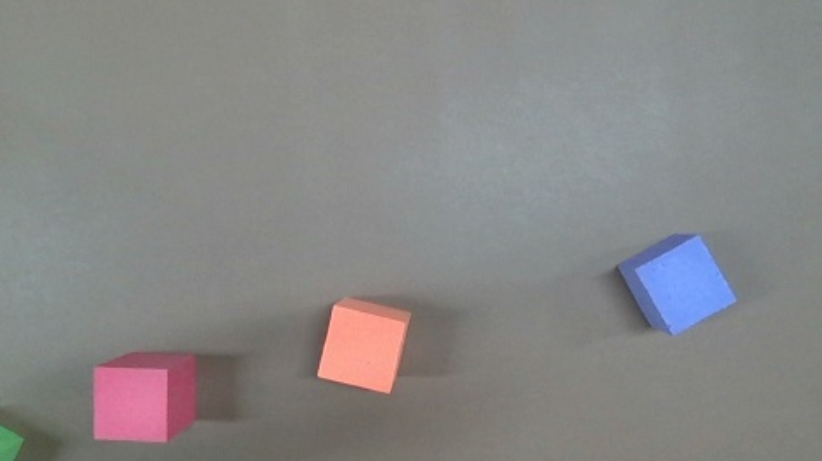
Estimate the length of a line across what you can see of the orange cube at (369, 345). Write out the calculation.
Real size ≈ 6.2 cm
Edges: (325, 335), (402, 353)
Apparent size = √((402 − 325)² + (353 − 335)²) = 79 px
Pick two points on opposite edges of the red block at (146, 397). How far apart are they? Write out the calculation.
Real size ≈ 8.1 cm
Edges: (94, 397), (197, 397)
Apparent size = 197 − 94 = 103 px
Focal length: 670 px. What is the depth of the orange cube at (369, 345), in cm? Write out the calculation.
Depth = focal length × real size / apparent size = 670 × 6.2 / 79 = 52.6 cm
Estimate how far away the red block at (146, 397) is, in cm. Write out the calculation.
Depth = focal length × real size / apparent size = 670 × 8.1 / 103 = 52.7 cm
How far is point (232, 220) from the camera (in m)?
0.581
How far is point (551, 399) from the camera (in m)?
0.591
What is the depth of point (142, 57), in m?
0.571
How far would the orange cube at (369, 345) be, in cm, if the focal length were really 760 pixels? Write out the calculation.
Depth = focal length × real size / apparent size = 760 × 6.2 / 79 = 59.6 cm
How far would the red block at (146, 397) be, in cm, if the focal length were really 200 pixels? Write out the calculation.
Depth = focal length × real size / apparent size = 200 × 8.1 / 103 = 15.7 cm
